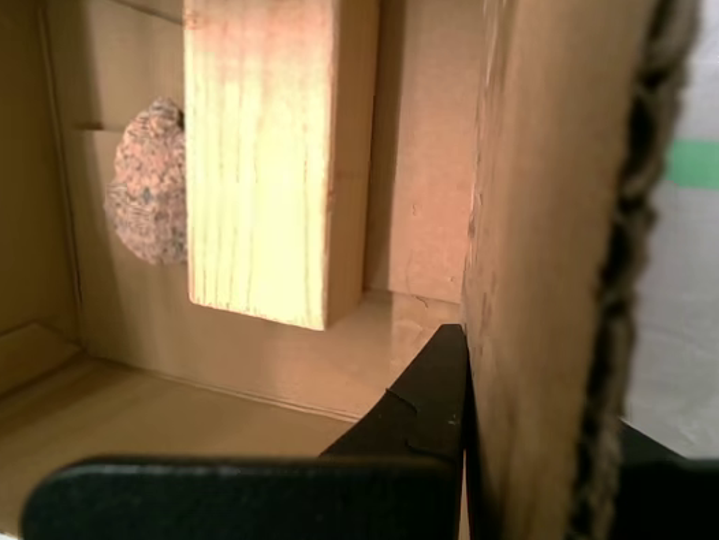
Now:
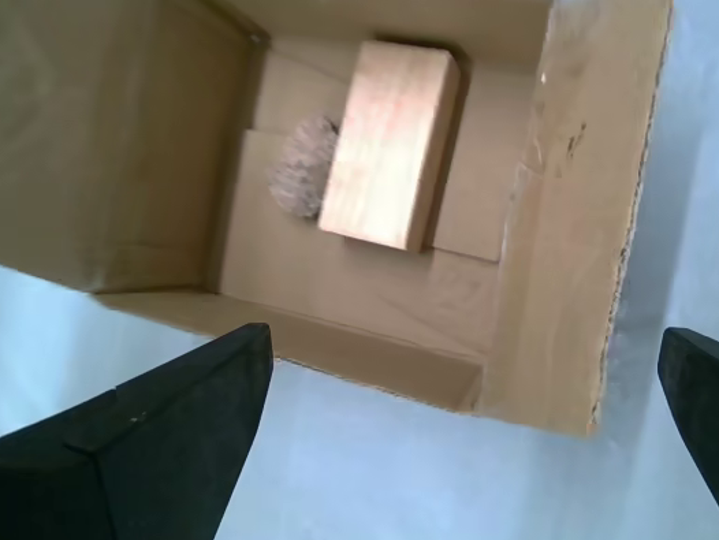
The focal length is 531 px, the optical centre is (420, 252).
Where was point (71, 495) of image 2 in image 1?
on the gripper
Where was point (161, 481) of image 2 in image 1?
on the gripper
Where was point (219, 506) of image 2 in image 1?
on the gripper
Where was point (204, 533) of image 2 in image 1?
on the gripper
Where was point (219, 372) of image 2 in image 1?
on the gripper
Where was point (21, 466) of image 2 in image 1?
on the gripper
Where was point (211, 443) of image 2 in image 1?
on the gripper
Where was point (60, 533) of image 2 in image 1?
on the gripper
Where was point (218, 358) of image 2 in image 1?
on the gripper
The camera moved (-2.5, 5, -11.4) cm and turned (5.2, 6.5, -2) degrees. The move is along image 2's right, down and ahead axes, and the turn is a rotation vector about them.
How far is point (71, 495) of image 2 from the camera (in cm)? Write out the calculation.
Match in image 1: it moves with the camera, so can't triangulate
Depth by eye ≈ 5.3 cm
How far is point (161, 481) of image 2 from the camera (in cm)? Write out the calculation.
Match in image 1: it moves with the camera, so can't triangulate
Depth by eye ≈ 6.8 cm
